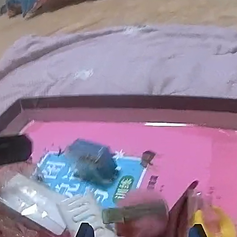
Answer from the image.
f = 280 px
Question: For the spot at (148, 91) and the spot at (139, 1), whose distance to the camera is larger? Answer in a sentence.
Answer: That's the spot at (139, 1).

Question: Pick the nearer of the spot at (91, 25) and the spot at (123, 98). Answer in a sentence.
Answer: The spot at (123, 98) is the nearer one.

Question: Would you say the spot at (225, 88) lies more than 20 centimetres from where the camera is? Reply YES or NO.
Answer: YES.

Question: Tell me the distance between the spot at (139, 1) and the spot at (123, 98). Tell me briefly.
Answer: roughly 80.6 centimetres

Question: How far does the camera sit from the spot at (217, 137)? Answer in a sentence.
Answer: It's 27.8 centimetres away.

